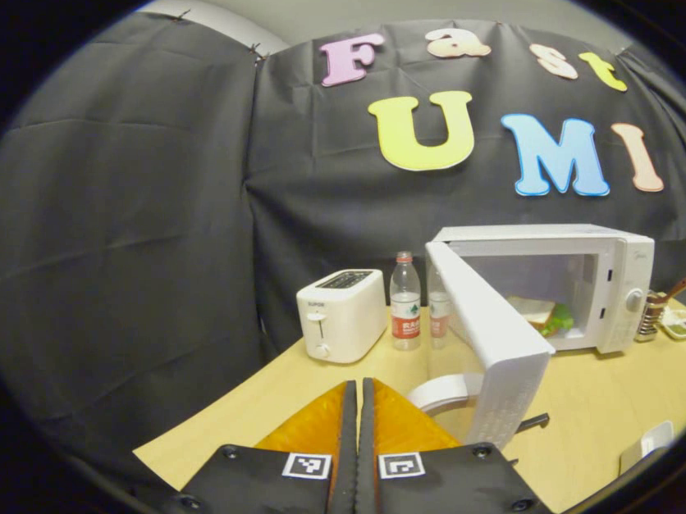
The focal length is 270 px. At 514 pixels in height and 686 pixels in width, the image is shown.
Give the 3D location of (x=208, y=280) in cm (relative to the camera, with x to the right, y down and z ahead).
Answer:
(-44.5, 8.6, 77.8)

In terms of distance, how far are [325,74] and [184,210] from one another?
0.81m

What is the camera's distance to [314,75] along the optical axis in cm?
85.0

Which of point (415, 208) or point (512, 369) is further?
point (415, 208)

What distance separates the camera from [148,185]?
599mm

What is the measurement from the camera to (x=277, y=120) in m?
0.90

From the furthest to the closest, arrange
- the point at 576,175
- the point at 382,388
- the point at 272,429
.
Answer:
1. the point at 576,175
2. the point at 272,429
3. the point at 382,388

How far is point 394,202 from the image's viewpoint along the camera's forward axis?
2.614ft

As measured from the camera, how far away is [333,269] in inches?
35.64

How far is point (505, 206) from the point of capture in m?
0.69

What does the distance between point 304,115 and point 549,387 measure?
117.2 centimetres

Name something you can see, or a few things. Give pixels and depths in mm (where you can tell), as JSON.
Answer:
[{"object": "toaster", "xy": [340, 315], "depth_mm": 505}, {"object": "bottle", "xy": [403, 302], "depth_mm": 560}, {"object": "table", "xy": [599, 398]}]

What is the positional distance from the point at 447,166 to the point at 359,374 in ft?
2.29

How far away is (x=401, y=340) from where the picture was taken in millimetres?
568

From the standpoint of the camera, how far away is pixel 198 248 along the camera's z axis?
75.8cm

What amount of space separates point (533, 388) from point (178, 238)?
865 mm

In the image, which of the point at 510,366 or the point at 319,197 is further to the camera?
the point at 319,197

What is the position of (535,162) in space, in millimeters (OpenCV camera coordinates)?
(606, -351, 621)
